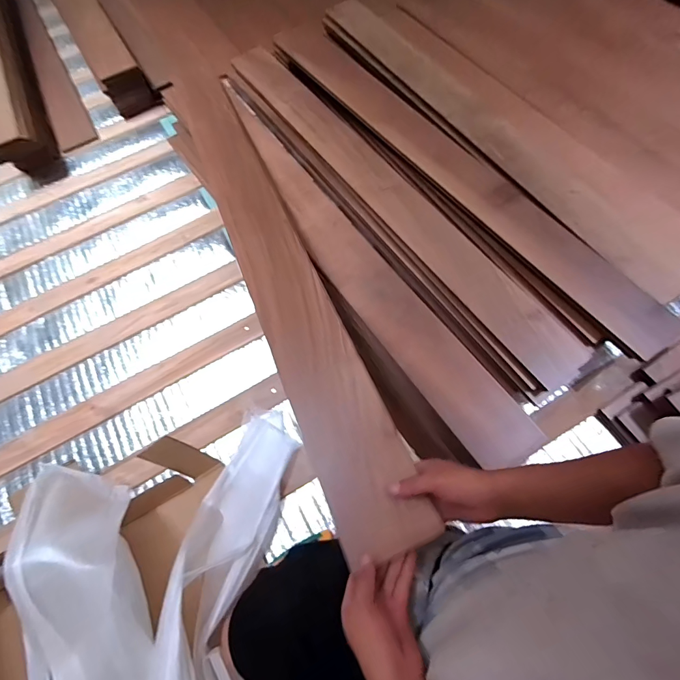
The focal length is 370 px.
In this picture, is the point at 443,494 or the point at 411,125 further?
the point at 411,125

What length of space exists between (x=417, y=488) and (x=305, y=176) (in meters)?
0.85

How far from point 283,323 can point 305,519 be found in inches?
18.88

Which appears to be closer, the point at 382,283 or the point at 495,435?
the point at 495,435

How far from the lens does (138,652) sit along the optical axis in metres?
0.61

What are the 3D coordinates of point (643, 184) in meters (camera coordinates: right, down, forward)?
(0.904, -0.465, 1.105)

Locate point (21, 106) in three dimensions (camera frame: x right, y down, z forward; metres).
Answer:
(-0.988, -0.725, 1.150)

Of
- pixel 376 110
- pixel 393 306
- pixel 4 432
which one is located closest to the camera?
pixel 393 306

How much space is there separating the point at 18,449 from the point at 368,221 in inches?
42.57

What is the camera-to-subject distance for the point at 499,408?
71.4cm

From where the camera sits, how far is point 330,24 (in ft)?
4.23

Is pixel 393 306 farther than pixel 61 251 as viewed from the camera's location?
No

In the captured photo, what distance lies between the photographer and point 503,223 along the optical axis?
0.92 metres

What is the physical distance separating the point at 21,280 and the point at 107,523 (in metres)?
0.84

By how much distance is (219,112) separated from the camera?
97.7 cm

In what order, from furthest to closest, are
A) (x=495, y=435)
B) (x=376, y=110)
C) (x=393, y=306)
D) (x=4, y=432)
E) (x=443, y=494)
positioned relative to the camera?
(x=376, y=110) → (x=4, y=432) → (x=393, y=306) → (x=495, y=435) → (x=443, y=494)

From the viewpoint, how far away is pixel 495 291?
879mm

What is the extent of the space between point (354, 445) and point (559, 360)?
545mm

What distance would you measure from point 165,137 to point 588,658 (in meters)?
1.58

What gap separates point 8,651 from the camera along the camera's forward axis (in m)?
0.69

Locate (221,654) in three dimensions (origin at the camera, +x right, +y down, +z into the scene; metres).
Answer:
(-0.209, 0.555, 0.655)

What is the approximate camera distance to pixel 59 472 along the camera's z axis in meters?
0.73

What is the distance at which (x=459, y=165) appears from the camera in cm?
100.9
